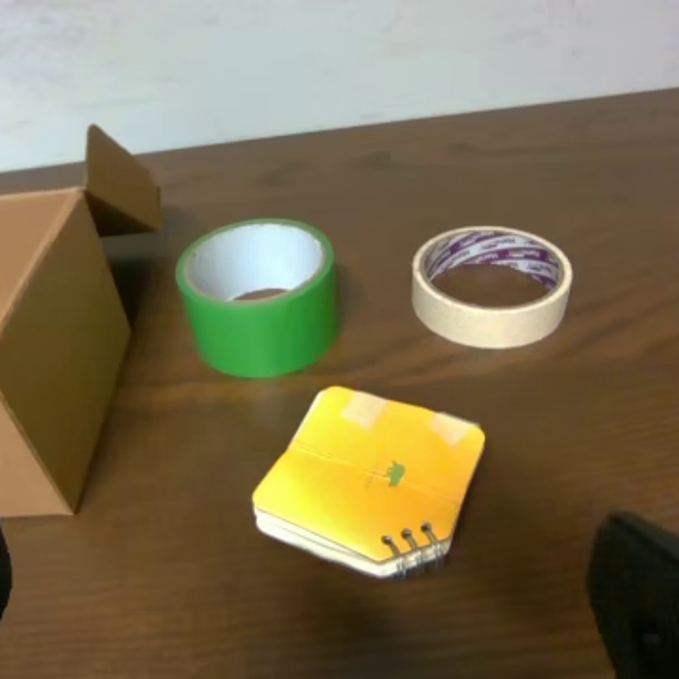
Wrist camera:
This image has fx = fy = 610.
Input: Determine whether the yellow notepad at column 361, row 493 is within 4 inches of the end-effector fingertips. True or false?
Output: false
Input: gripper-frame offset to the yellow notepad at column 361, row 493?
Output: right by 1.1 inches, then down by 3.8 inches, then forward by 5.4 inches
